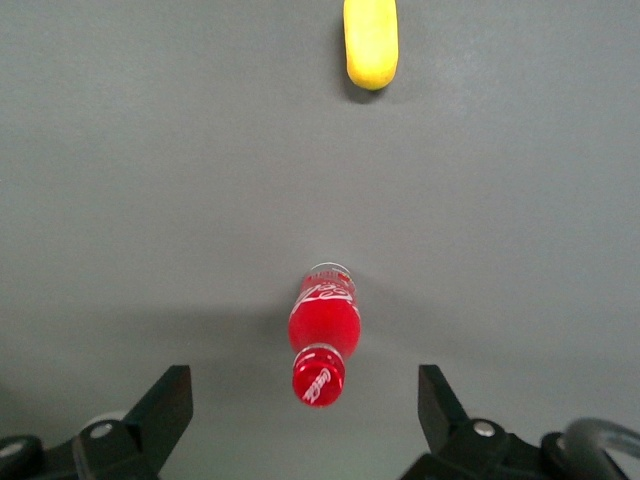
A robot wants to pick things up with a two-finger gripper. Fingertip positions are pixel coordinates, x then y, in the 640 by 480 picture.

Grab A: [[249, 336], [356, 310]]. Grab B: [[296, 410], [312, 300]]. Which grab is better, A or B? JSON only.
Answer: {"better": "B", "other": "slips"}

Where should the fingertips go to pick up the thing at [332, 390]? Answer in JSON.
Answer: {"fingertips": [[276, 356], [360, 360]]}

